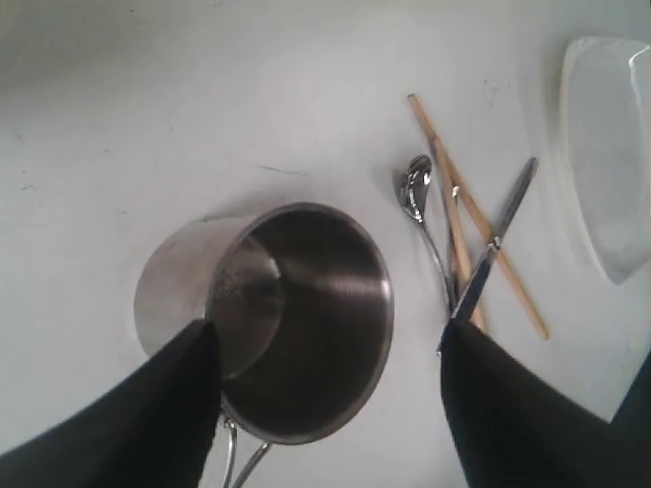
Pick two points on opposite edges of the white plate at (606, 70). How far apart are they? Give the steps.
True size: about 23.0 cm
Opposite edges: (605, 38), (605, 276)
Size in the image = 276 - 38 = 238 px
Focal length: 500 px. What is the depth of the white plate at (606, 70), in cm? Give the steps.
Depth = focal length * true size / size in the image = 500 * 23.0 / 238 = 48.3 cm
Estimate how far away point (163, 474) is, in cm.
8.3
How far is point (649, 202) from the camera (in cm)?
54.9
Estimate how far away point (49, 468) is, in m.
0.062
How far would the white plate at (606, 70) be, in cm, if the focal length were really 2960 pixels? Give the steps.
Depth = focal length * true size / size in the image = 2960 * 23.0 / 238 = 286.1 cm
